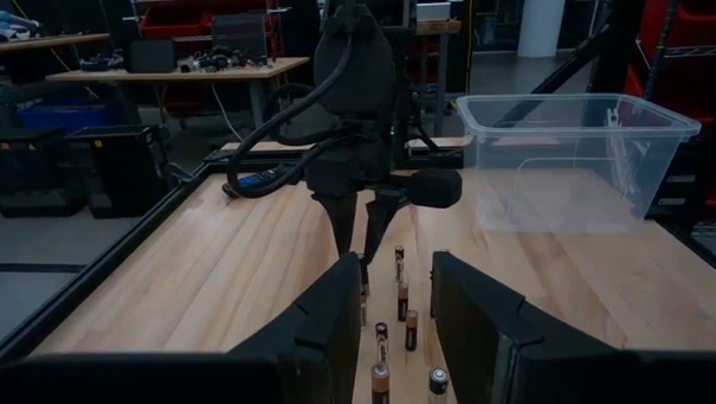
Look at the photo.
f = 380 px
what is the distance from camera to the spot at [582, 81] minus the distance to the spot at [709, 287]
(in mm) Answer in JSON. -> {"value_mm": 242}
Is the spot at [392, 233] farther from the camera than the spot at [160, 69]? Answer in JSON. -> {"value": false}
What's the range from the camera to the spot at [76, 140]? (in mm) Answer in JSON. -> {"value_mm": 2213}
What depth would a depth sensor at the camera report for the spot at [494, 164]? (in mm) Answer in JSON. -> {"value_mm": 476}
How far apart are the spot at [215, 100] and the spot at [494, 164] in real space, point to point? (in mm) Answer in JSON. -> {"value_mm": 2999}
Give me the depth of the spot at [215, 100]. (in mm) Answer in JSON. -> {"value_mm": 3062}
